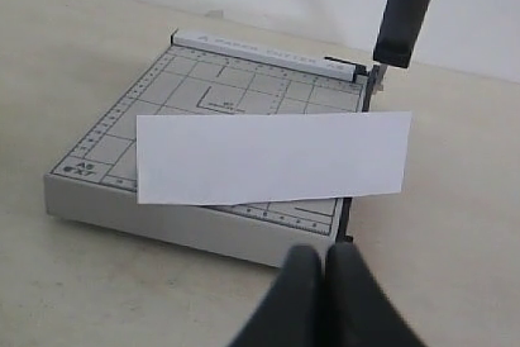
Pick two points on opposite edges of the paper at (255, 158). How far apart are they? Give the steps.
Real span ≈ 18.0 cm
Edges: (138, 160), (405, 157)
Span in the image = √((405 - 138)² + (160 - 157)²) = 267 px
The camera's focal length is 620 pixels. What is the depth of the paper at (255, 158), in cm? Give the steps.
Depth = focal length · real span / span in the image = 620 · 18.0 / 267 = 41.8 cm
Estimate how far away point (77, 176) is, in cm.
37.4
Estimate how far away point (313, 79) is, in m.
0.53
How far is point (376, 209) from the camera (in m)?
0.45
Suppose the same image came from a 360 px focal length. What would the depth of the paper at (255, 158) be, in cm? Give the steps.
Depth = focal length · real span / span in the image = 360 · 18.0 / 267 = 24.3 cm
